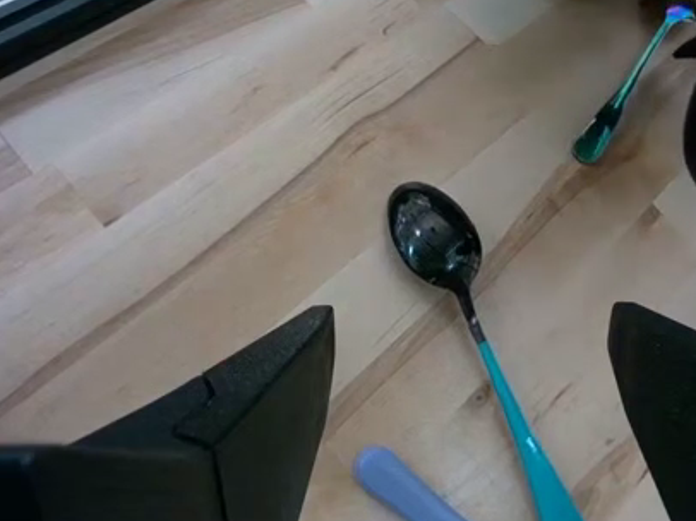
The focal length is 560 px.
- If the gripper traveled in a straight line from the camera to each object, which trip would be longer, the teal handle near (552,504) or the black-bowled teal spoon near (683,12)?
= the black-bowled teal spoon
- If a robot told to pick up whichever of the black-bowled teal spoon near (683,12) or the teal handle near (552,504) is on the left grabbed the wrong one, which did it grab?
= the black-bowled teal spoon
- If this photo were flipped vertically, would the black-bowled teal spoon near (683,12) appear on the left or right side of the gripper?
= right
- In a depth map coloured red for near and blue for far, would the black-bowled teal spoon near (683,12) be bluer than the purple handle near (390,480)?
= yes
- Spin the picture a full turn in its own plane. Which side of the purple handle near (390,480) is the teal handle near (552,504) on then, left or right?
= right
